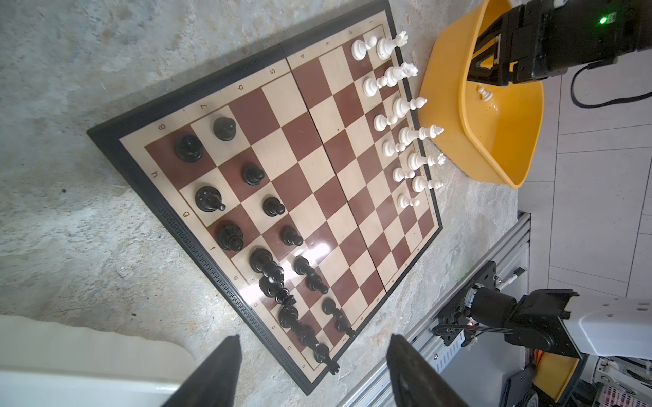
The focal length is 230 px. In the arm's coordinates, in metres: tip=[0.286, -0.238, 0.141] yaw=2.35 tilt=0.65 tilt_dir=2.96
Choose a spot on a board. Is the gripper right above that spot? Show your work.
Board: pixel (318, 158)
Going straight down, the gripper lands at: (238, 267)
Gap right in the image ~ 0.077 m
Gap up in the image ~ 0.088 m
Image right, in the arm's axes = (cos(yaw), sin(yaw)) = (cos(2.35), sin(2.35)) = (-0.703, 0.711)
Image up, in the arm's axes = (-sin(yaw), cos(yaw)) = (-0.711, -0.703)
Move = gap right * image right + gap up * image up = 0.077 * (-0.703, 0.711) + 0.088 * (-0.711, -0.703) = (-0.117, -0.007) m
Target = tip + move = (0.286, -0.238) + (-0.117, -0.007) = (0.169, -0.245) m
Length of the move = sqrt((-0.117)**2 + (-0.007)**2) = 0.117 m
Lined up (within 0.02 m)? 0.117 >= 0.02, so no
